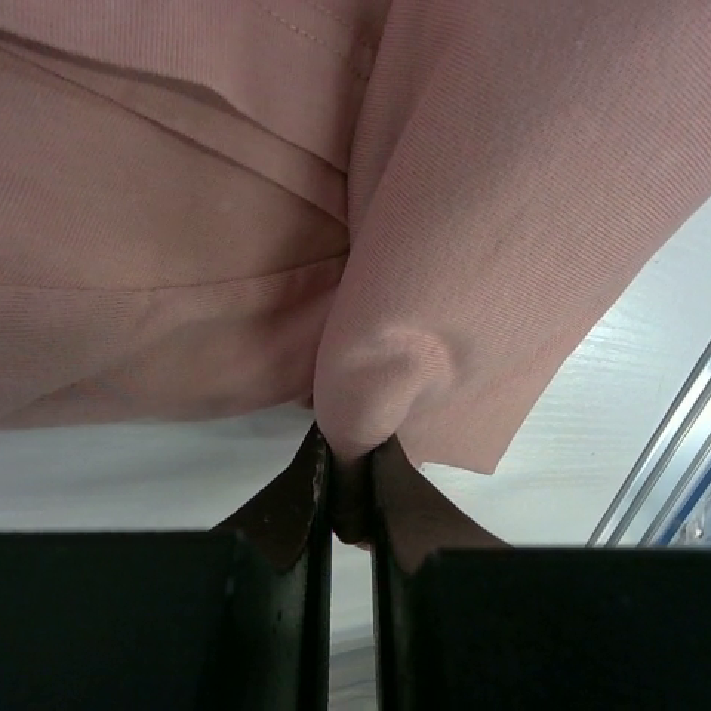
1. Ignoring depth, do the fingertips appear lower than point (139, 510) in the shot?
no
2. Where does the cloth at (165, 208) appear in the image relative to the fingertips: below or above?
above
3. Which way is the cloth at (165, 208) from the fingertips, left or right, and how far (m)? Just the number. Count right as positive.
-0.04
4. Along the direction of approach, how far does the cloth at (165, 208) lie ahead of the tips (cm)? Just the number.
2
